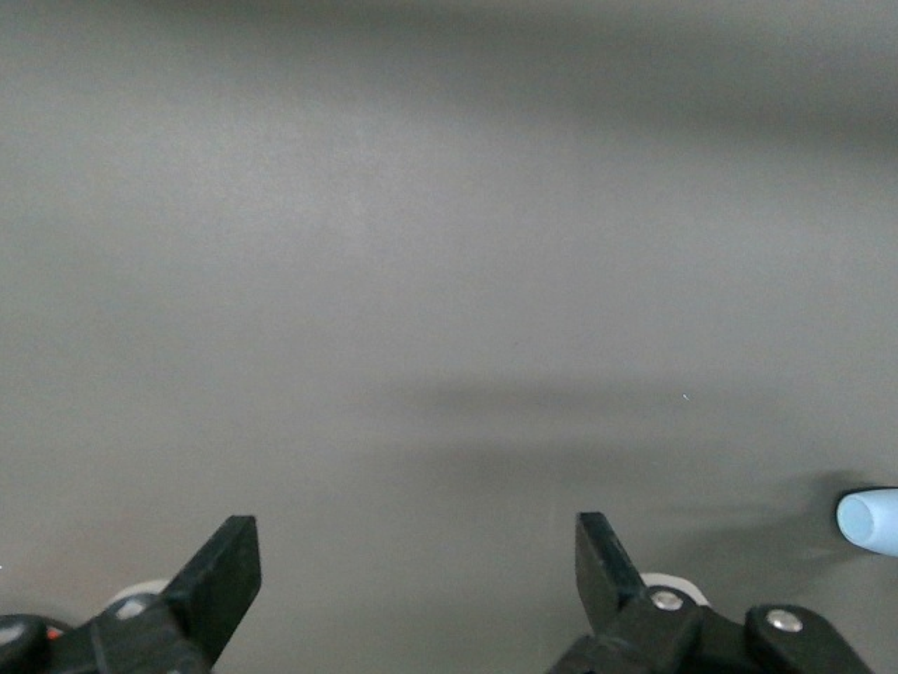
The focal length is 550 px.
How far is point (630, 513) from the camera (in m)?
0.587
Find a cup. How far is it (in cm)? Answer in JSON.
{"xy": [870, 521], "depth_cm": 55.3}
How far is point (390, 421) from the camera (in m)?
0.553
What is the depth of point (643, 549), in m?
0.595
